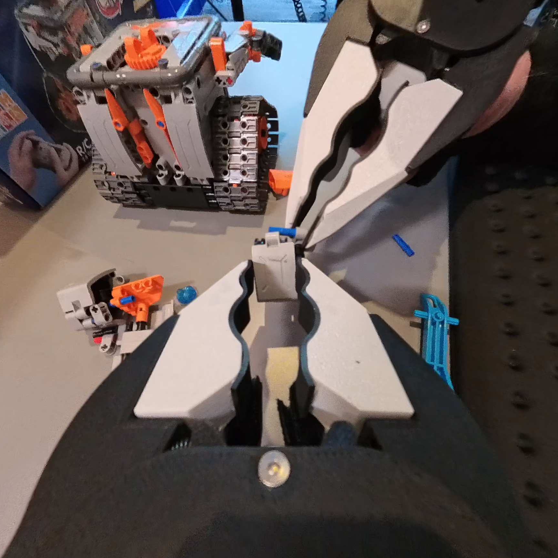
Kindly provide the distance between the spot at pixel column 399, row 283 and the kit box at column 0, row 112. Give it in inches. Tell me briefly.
14.6 inches
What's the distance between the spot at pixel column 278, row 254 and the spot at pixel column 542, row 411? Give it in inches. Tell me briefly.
Looks like 6.6 inches.
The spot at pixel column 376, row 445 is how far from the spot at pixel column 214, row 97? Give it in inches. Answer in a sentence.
It's about 9.5 inches.
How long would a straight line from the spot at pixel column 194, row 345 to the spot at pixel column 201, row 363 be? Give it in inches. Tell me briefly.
Around 0.3 inches, point to point.
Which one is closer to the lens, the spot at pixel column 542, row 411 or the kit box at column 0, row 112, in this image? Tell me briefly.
Looks like the spot at pixel column 542, row 411.
